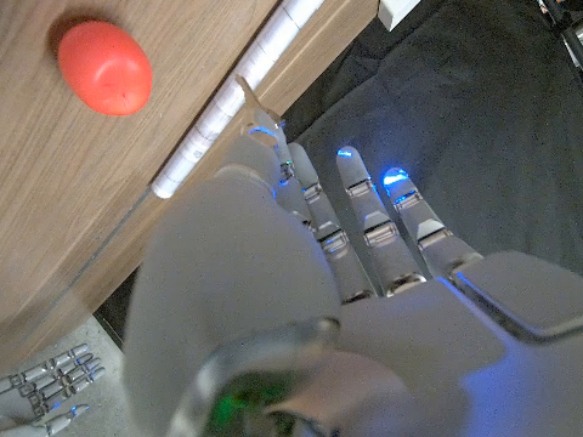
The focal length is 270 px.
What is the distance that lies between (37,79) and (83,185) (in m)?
0.17

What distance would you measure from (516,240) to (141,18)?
0.88m

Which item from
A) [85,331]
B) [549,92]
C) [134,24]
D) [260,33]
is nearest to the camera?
[134,24]

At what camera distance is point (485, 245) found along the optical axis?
698mm

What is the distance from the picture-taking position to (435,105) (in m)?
0.69

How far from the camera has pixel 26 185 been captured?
31.5 cm

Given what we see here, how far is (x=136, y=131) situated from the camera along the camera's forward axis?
1.222ft

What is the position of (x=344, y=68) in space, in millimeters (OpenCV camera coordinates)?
(137, -351, 701)

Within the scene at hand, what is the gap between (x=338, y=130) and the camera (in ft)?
2.39

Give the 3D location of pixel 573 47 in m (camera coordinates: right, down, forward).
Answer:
(0.675, -0.373, 0.629)

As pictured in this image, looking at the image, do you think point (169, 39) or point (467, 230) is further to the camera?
point (467, 230)

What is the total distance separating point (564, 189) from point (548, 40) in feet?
1.11

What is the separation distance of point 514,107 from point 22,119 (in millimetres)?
914

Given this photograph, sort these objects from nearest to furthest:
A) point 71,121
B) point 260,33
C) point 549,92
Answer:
point 71,121 < point 260,33 < point 549,92

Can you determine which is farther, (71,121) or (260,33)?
(260,33)

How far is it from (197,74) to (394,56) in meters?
0.54

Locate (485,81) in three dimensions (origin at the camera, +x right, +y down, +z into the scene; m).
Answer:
(0.487, -0.314, 0.668)

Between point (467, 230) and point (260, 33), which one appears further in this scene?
point (467, 230)

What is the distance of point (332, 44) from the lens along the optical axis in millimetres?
577

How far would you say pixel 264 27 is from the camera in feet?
1.23

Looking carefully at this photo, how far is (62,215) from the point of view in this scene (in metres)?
0.40

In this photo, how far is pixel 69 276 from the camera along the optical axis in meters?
0.59

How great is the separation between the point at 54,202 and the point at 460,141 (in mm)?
832
